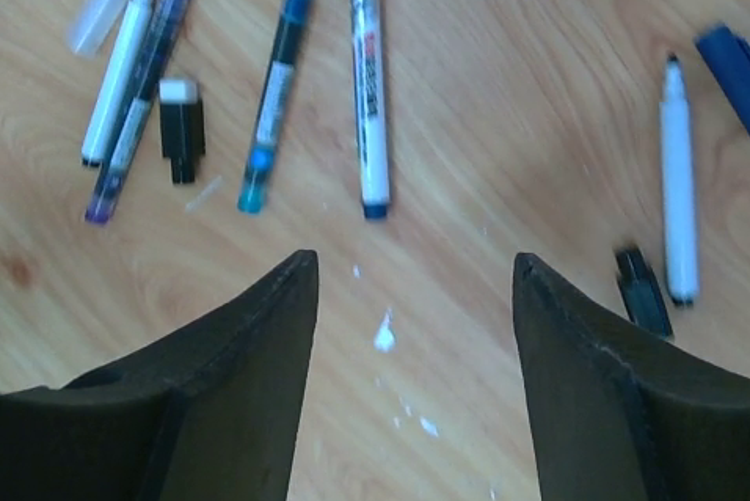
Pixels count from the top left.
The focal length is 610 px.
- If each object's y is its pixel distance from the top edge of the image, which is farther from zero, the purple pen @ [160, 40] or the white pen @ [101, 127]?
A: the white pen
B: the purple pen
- A
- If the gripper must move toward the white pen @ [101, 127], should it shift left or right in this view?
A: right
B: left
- B
